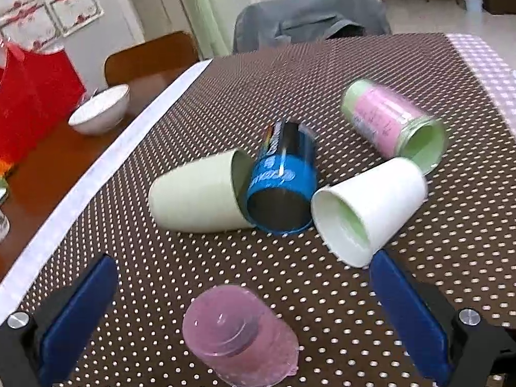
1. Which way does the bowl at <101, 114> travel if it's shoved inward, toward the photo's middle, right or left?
right
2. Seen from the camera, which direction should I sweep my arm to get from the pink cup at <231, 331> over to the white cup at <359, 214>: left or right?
right
